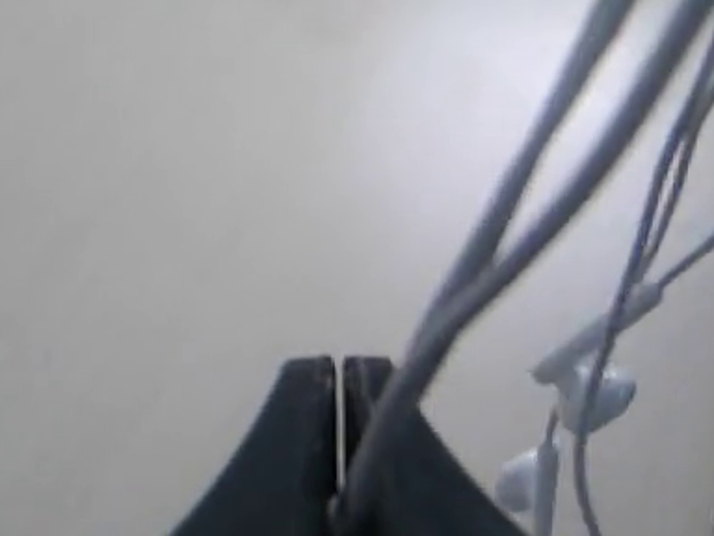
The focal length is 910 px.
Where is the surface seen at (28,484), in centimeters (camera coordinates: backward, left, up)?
(-41.3, 14.5, -9.5)

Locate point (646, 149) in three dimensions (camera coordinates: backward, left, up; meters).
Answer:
(-0.608, -0.191, 0.078)

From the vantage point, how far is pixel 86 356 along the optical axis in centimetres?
45.9

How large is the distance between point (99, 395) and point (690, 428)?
0.291 meters

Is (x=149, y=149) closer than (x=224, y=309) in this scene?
No

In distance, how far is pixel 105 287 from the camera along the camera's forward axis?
19.19 inches

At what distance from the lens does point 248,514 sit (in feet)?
0.269

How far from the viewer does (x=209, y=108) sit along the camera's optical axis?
0.592 meters

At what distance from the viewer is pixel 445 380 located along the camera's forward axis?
47.3 centimetres

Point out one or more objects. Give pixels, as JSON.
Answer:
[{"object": "cable", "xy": [575, 181]}]

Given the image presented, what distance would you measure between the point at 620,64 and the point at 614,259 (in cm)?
20.1

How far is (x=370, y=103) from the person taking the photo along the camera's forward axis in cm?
61.2

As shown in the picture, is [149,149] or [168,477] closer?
[168,477]

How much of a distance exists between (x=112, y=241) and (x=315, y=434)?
43.5 centimetres

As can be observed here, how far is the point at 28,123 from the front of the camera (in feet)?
1.855

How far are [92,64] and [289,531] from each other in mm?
582

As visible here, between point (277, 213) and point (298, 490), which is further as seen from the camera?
point (277, 213)

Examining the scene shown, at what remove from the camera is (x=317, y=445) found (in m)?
0.094
